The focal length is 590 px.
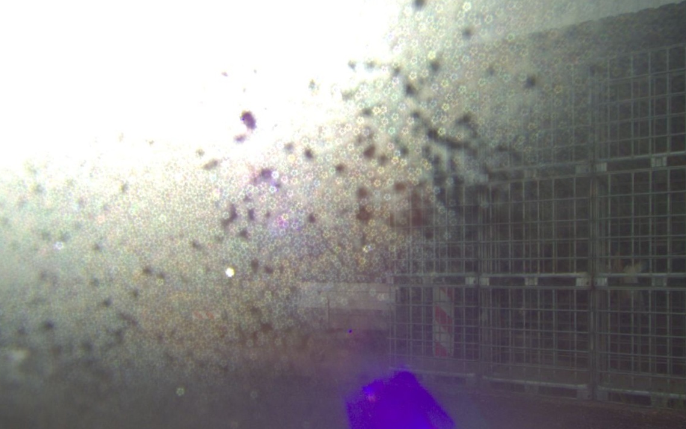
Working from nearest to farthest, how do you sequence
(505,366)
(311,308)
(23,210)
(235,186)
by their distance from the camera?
(505,366) → (311,308) → (235,186) → (23,210)

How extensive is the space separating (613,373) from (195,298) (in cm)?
708

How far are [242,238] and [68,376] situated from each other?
22.2 ft

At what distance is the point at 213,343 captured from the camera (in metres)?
10.5

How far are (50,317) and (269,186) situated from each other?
36.8 ft

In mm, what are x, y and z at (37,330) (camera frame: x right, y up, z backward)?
(-6506, -2352, -12109)

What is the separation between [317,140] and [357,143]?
3.70ft

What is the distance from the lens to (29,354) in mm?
9811

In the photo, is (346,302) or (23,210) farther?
(23,210)

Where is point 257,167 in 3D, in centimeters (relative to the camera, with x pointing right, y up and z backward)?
(-288, 148, -1967)

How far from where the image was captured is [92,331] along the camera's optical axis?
12.4m

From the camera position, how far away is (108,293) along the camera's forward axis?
12.3 metres

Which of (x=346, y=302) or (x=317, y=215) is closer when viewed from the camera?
(x=346, y=302)

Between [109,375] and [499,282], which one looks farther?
[109,375]

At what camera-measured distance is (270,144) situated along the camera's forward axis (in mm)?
17219

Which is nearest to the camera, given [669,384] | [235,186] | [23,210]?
[669,384]

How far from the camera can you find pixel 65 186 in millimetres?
24365

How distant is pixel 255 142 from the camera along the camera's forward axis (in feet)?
56.2

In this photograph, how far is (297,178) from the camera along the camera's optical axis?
2110cm

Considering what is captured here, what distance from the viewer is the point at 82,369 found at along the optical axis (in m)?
8.35

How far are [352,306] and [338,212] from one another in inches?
603

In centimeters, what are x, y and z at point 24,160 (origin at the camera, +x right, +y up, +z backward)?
(-1118, 181, -2043)

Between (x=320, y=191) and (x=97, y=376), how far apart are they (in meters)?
15.8
